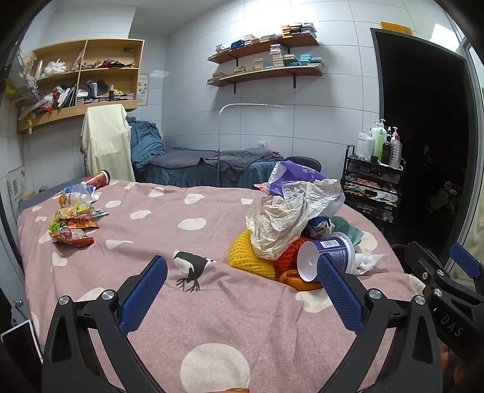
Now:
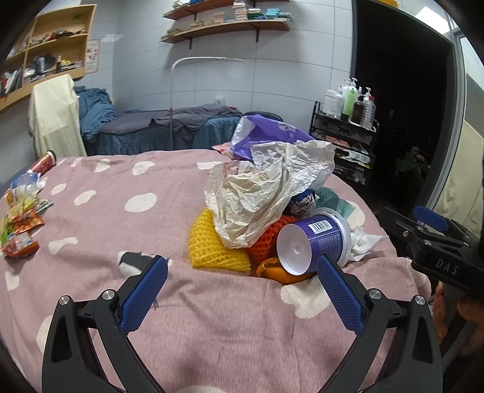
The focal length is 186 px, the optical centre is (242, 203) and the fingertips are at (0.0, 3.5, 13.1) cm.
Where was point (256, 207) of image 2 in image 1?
[282, 228]
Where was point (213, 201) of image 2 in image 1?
[251, 223]
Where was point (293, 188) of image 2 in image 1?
[309, 214]
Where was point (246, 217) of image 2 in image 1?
[274, 235]
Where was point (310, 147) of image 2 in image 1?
[324, 184]
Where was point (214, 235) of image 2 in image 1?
[249, 248]
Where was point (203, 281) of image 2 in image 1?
[237, 275]
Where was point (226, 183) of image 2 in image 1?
[262, 210]
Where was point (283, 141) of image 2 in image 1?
[305, 181]
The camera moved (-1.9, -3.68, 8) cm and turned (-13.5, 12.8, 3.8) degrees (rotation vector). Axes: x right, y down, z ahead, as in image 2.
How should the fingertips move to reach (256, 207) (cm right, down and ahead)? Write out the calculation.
In image 1: (282, 228)
Lens distortion: small
With the camera's turn undone = (282, 228) rotated by (13.5, -12.8, -3.8) degrees = (240, 182)
Disparity in y = 182 - 207 = -25 px
Pixels from centre = 182 - 203 = -21 px
Depth = (focal length * move down - pixels from centre * move ahead) / disparity = (186 * (-3.68) - (-21) * 8) / (-25) = (-684.48 - (-168)) / (-25) = -516.48 / (-25) = 20.7 cm
Right of the camera = (x - centre x) * depth / focal length = (256 - 242) * 20.7 / 186 = 1.6 cm
Down from the camera = (y - centre y) * depth / focal length = (207 - 203) * 20.7 / 186 = 0.4 cm
Offset = (right, down, depth) - fingertips = (1.6, 0.4, 20.7) - (0.0, 3.5, 13.1) = (1.6, -3.1, 7.6) cm
Between the fingers? no
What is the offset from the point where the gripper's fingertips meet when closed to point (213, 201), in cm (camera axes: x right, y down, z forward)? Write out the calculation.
In image 1: (251, 223)
Lens distortion: small
With the camera's turn undone = (251, 223) rotated by (13.5, -12.8, -3.8) degrees = (209, 180)
Disparity in y = 180 - 201 = -21 px
Pixels from centre = 180 - 203 = -23 px
Depth = (focal length * move down - pixels from centre * move ahead) / disparity = (186 * (-3.68) - (-23) * 8) / (-21) = (-684.48 - (-184)) / (-21) = -500.48 / (-21) = 23.8 cm
Right of the camera = (x - centre x) * depth / focal length = (213 - 242) * 23.8 / 186 = -3.7 cm
Down from the camera = (y - centre y) * depth / focal length = (201 - 203) * 23.8 / 186 = -0.3 cm
Offset = (right, down, depth) - fingertips = (-3.7, -0.3, 23.8) - (0.0, 3.5, 13.1) = (-3.7, -3.8, 10.7) cm
Between the fingers? no
